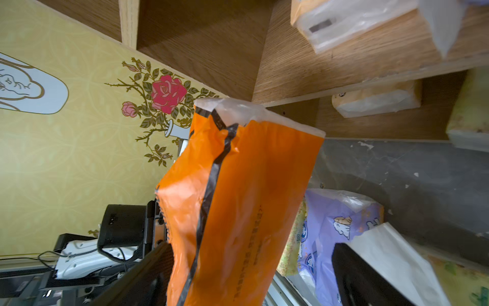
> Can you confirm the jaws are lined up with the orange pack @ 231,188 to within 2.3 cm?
No
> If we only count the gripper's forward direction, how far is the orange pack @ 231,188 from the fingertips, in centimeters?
Roughly 0.6 cm
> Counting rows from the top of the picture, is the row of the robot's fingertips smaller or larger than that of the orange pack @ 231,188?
Larger
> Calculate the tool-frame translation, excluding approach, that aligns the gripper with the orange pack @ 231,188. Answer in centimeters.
Left 0.9 cm; up 3.6 cm
